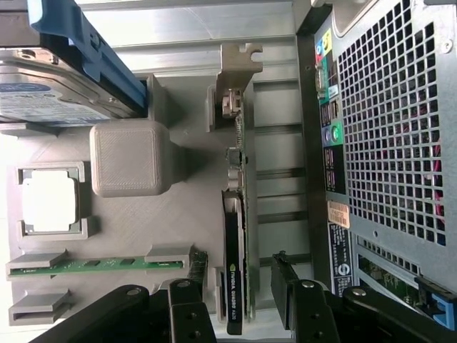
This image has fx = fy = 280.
**Question:** Find the graphics card and give the pixel.
**Answer:** (239, 236)

**Question:** Point to a square grey block, then give the depth in inches.
**Answer:** (132, 158), 4.2 inches

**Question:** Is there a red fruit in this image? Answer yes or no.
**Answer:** no

